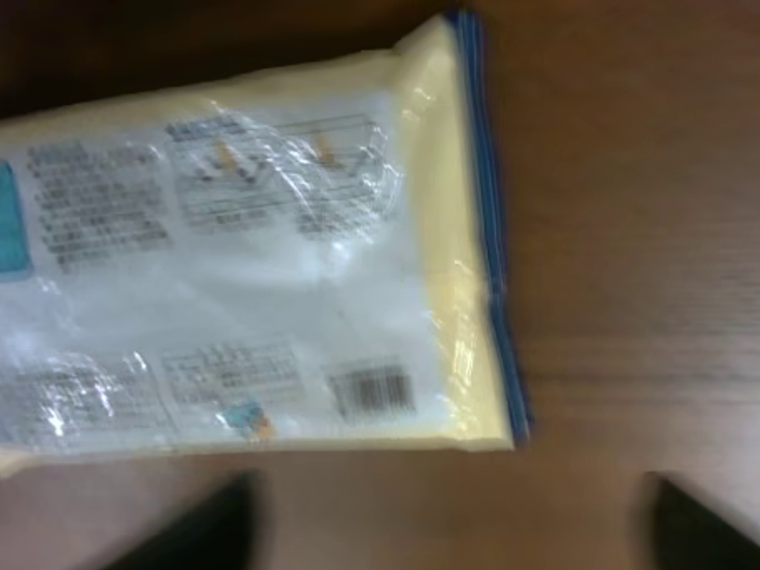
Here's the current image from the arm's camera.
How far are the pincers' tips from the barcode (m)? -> about 0.081 m
